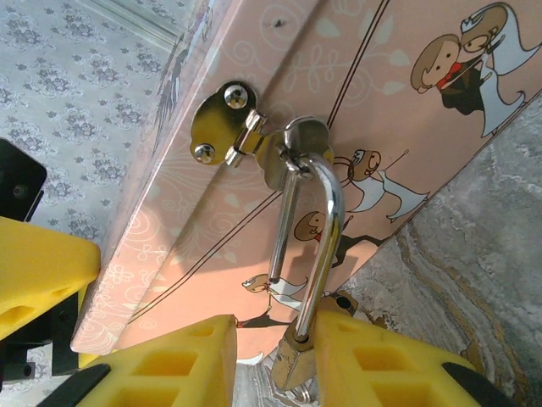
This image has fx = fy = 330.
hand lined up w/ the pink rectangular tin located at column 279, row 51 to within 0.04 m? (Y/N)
N

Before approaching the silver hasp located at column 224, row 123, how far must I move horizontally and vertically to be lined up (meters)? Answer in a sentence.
Move 0.012 m to the left and 0.056 m up to align with the silver hasp located at column 224, row 123.

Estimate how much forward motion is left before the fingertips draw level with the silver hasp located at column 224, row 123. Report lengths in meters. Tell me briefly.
Around 0.009 m to go.

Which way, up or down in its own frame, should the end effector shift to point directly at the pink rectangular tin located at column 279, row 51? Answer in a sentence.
In the gripper's own frame, pointing straight at the pink rectangular tin located at column 279, row 51 requires the gripper to move up.

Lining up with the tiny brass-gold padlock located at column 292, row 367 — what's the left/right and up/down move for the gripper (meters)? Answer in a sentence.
The offset is 0.005 m to the right and 0.014 m down.

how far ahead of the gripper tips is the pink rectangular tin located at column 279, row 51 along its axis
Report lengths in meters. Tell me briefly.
Approximately 0.008 m.

